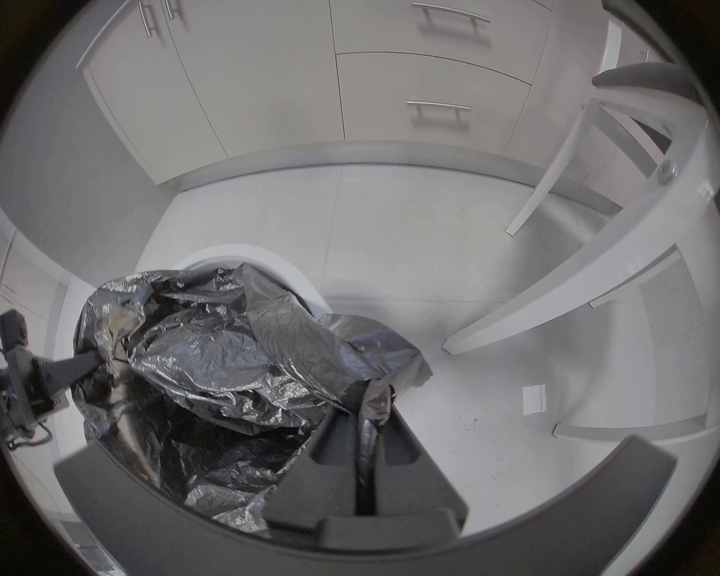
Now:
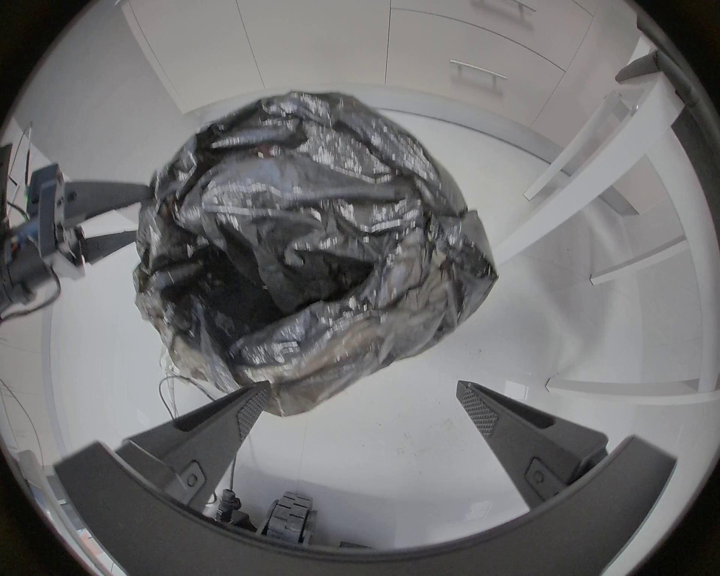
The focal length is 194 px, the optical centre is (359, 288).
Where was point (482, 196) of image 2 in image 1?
[461, 246]
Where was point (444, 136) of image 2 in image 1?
[414, 183]
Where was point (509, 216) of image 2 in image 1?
[494, 261]
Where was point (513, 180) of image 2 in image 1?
[492, 217]
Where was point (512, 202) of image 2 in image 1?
[495, 243]
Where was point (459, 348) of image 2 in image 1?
[452, 423]
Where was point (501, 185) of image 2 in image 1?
[480, 227]
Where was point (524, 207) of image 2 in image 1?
[508, 246]
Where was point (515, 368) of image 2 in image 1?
[516, 427]
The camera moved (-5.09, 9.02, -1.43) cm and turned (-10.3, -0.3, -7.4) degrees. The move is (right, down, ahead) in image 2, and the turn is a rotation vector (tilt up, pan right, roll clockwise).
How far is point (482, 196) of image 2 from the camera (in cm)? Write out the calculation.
Same point in image 1: (461, 246)
Lens distortion: too large to triangulate
Estimated depth ≈ 41.2 cm
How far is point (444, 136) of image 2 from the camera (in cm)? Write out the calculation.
Same point in image 1: (414, 183)
Lens distortion: too large to triangulate
Estimated depth ≈ 46.5 cm
